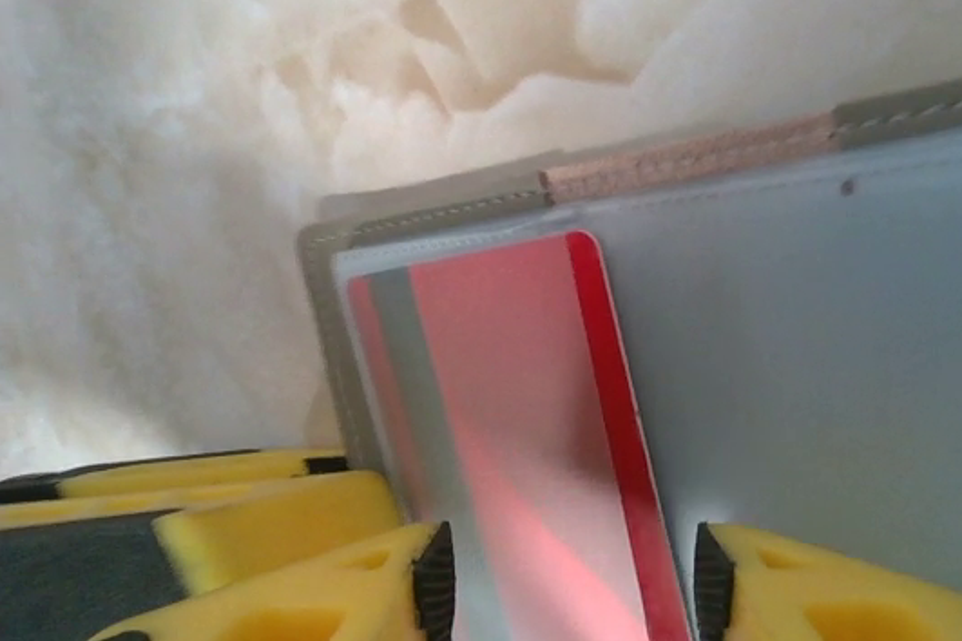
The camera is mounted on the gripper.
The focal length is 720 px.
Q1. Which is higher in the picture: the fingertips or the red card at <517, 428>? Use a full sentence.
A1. In the picture, the red card at <517, 428> appears higher than the fingertips.

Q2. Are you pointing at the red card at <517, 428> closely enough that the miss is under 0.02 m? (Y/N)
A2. Y

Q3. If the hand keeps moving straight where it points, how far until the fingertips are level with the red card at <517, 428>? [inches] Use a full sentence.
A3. The gripper's remaining advance to be level with the red card at <517, 428> is 0.9 in.

